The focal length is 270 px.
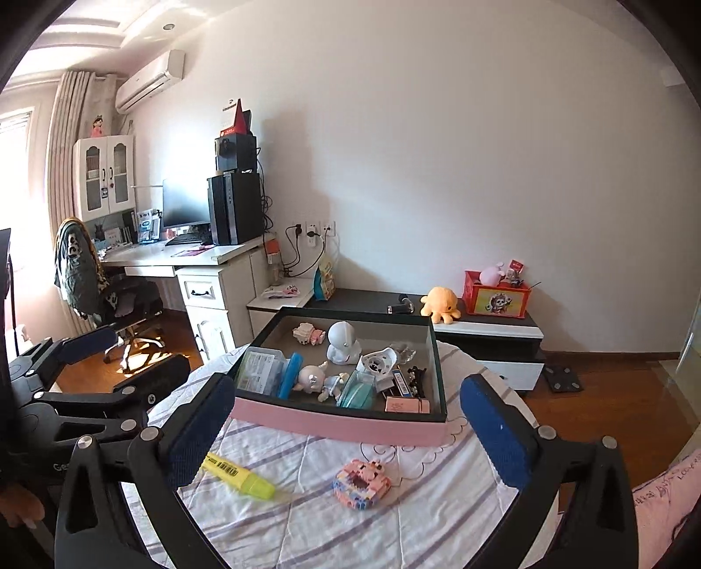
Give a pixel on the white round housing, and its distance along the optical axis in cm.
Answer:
(377, 360), 37.8 cm

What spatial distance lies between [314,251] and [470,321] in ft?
2.979

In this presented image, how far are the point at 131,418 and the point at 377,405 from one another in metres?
0.307

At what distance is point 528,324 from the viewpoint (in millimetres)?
1104

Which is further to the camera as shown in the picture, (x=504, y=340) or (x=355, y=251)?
(x=355, y=251)

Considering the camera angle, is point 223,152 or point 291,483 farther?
point 223,152

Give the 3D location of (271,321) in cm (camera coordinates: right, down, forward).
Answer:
(-12.9, 3.8, 46.0)

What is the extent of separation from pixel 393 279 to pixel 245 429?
126.7cm

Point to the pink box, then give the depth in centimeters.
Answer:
(332,424), 28.4 centimeters

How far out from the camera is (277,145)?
1.329m

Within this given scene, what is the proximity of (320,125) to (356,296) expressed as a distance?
3.178 ft

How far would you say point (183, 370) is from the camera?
123mm

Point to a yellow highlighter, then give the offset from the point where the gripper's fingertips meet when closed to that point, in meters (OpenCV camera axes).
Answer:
[238, 475], offset (-0.114, 0.150, 0.096)

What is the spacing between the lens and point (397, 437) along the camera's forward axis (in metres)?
0.276

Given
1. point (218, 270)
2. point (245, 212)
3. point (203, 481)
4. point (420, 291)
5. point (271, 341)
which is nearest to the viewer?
point (203, 481)

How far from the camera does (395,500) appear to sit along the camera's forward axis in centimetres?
21.4

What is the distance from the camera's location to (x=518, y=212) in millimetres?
1167

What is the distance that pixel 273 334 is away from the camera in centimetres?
45.9

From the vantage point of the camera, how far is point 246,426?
0.307 metres

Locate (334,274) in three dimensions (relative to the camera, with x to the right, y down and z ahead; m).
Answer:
(-0.060, -0.147, 1.541)

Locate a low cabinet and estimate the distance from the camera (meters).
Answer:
(481, 328), 1.103 meters

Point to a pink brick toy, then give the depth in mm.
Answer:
(361, 477), 228 mm
